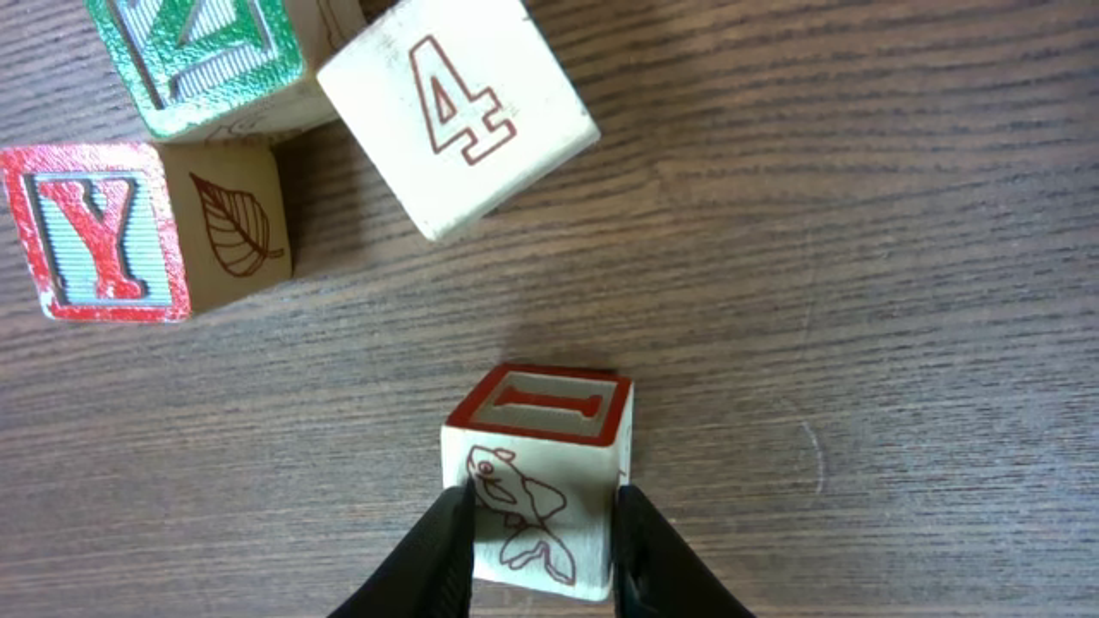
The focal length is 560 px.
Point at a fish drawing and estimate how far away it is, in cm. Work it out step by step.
Location: (517, 496)
Endpoints: (504, 449), (548, 574)
Span in the image = sqrt((548 - 504)^2 + (574 - 449)^2) = 133 px
Actual span: about 2.4 cm
Distance = focal length * actual span / span in the image = 560 * 2.4 / 133 = 10.1 cm
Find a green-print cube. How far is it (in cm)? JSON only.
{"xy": [218, 59], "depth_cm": 8.1}
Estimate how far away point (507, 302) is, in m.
0.117
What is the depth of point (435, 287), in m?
0.118
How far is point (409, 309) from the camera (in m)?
0.121
